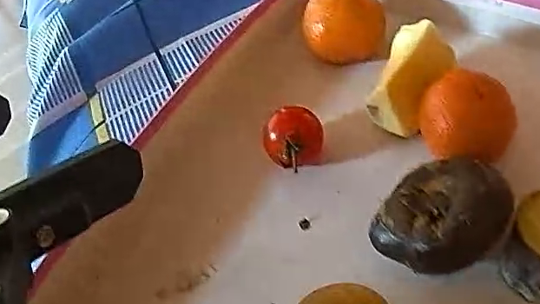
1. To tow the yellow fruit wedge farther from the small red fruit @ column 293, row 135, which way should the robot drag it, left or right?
right
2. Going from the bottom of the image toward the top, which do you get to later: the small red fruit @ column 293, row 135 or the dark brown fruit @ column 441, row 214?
the small red fruit
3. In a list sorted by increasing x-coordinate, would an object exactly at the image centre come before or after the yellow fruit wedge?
before
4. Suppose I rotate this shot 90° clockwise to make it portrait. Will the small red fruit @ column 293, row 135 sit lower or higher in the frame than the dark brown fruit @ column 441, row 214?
higher
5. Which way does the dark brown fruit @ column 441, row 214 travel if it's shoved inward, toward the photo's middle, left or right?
left
